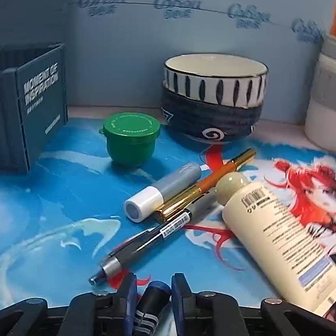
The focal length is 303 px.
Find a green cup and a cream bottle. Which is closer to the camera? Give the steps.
Green cup: pixel (131, 138), depth ≈ 23.1 cm
Cream bottle: pixel (279, 239), depth ≈ 17.2 cm
Compare the depths: 17.2 < 23.1
Answer: cream bottle
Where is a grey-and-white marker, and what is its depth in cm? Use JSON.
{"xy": [162, 192], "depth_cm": 21.5}
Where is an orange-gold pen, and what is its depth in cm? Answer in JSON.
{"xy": [206, 183], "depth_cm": 23.8}
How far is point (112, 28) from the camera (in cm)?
30.2
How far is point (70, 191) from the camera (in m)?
0.233
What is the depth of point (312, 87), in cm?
32.4
